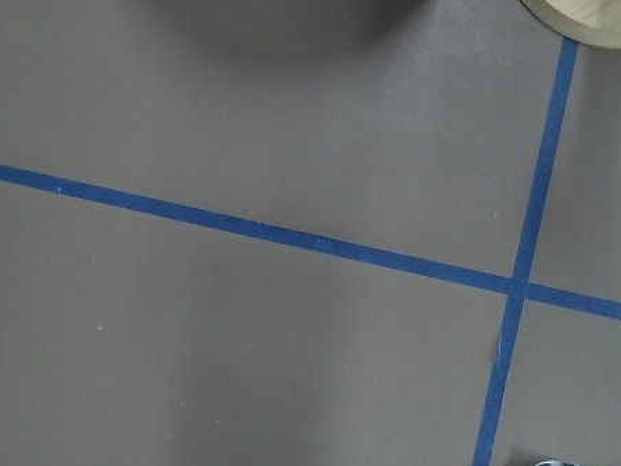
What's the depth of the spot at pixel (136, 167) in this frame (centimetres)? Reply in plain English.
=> Estimated at 40.5 cm.
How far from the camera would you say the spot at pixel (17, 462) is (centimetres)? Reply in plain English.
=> The camera is 38.8 cm from the spot at pixel (17, 462).
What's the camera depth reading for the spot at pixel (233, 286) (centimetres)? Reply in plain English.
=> Looks like 39.1 cm.
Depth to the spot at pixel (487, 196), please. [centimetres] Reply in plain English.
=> Roughly 38.6 cm.
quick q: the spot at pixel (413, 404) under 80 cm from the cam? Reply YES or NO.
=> YES
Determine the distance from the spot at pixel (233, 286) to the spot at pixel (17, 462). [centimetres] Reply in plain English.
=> 16.7 cm or so.
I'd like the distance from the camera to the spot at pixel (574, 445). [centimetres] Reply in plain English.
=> Roughly 36.4 cm from the viewpoint.
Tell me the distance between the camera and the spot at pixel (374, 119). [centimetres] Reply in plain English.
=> I'd estimate 39.7 cm.
